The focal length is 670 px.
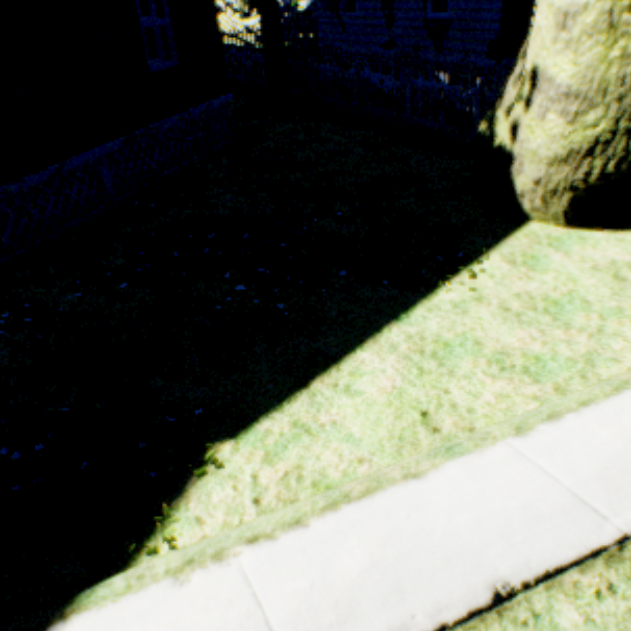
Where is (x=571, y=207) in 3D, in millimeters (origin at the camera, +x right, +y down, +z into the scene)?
(3425, -1410, 8984)

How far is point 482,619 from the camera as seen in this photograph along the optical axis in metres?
3.62

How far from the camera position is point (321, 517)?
4487mm

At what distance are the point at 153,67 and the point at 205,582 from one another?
11.3m

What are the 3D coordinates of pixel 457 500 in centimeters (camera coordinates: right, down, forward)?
(98, 129, 450)

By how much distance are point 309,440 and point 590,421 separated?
2241mm

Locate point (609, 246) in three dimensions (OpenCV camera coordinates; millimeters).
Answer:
(3726, -838, 8480)

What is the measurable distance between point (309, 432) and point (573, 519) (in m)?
2.21

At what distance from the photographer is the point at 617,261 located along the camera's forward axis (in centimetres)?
806

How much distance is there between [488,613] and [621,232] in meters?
6.66

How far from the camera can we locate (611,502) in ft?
14.2

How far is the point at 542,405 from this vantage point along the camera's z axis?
5550 millimetres

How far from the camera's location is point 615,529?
4127mm

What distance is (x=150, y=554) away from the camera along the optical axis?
445cm

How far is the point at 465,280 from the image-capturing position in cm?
799

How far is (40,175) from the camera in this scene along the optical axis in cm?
1032

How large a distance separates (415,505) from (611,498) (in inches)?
51.7
